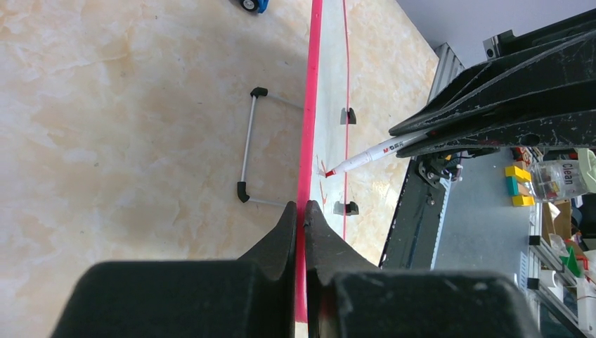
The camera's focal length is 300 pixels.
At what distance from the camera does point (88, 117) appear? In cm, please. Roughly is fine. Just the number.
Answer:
30
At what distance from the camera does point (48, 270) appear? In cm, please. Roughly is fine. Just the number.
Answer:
26
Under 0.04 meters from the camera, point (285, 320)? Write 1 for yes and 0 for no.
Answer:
0
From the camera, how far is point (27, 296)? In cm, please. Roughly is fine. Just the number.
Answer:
25
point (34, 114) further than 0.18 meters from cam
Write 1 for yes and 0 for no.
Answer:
1
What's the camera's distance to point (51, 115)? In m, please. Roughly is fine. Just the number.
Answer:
0.28
